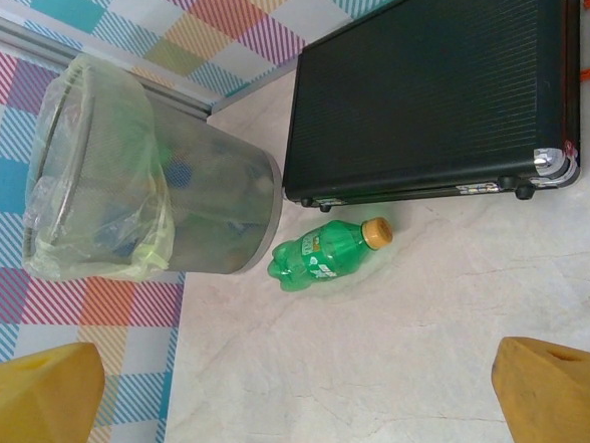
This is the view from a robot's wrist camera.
[request] Estimate how far the bin seen at column 205, row 202 sits to the left or right of the gripper tips. I need it in cm.
[reply] Left: 11.0 cm.
[request] distance from camera to the bin seen at column 205, row 202? I need it in cm.
[reply] 49.4 cm.
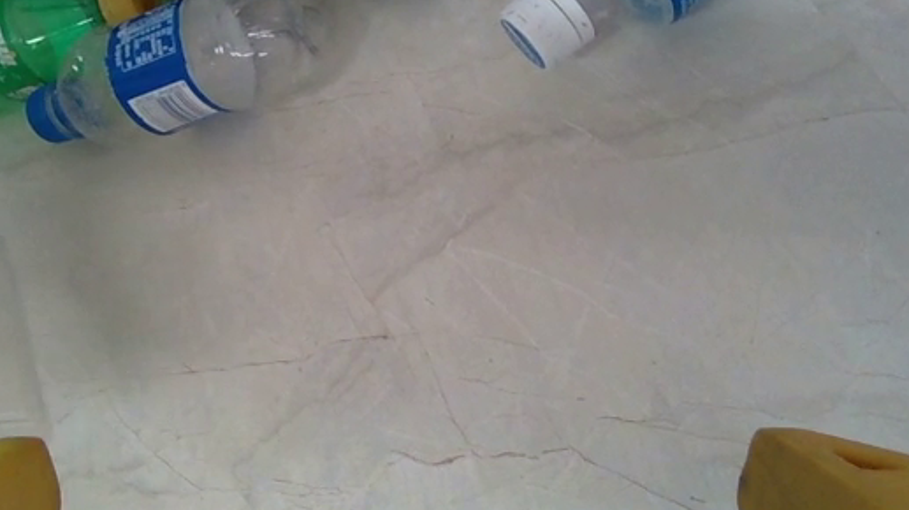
[request] Estimate how far the blue label seen at column 153, row 65 sits to the left or right of the gripper tips. I need it in cm.
[reply] Left: 10.3 cm.
[request] distance from camera to the blue label seen at column 153, row 65? I need it in cm.
[reply] 29.8 cm.
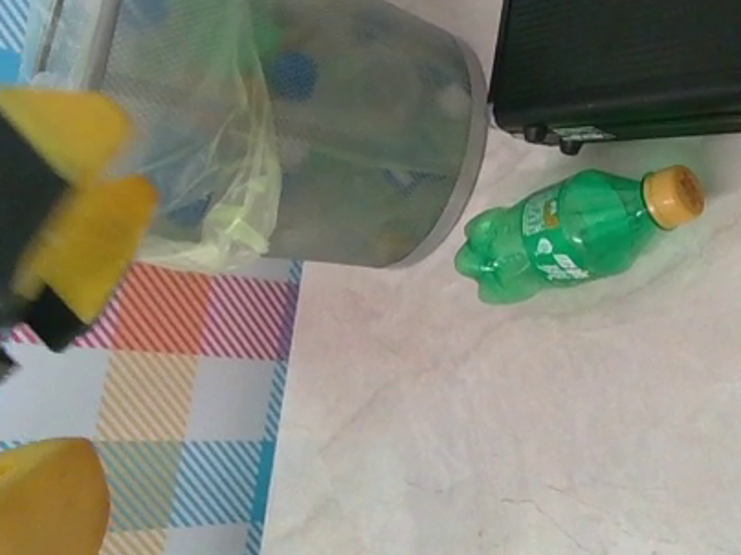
[request] Estimate how far the bin seen at column 347, row 145 sits to the left or right of the gripper tips. I need it in cm.
[reply] Left: 7.0 cm.
[request] distance from camera to the bin seen at column 347, row 145? I need it in cm.
[reply] 48.0 cm.
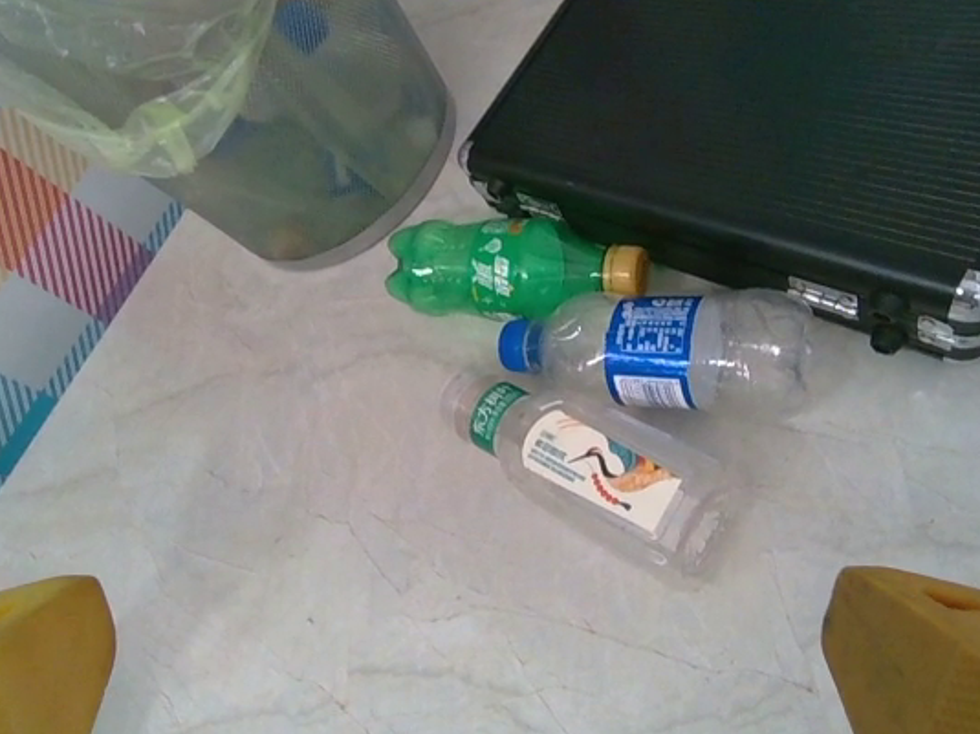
[request] Estimate how far the white-label bottle seen at column 601, row 471 sits to the left or right of the gripper tips. I need it in cm.
[reply] Right: 6.3 cm.
[request] distance from camera to the white-label bottle seen at column 601, row 471? I need it in cm.
[reply] 32.0 cm.
